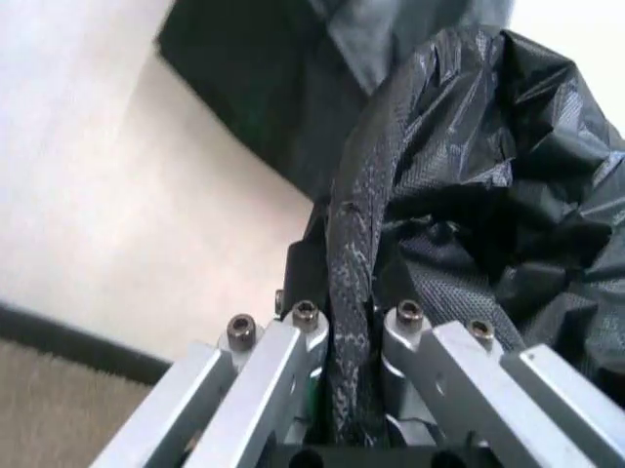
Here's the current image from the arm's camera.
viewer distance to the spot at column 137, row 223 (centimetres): 40.1
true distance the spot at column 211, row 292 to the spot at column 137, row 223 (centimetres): 13.6
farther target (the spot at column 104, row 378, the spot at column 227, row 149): spot at column 104, row 378
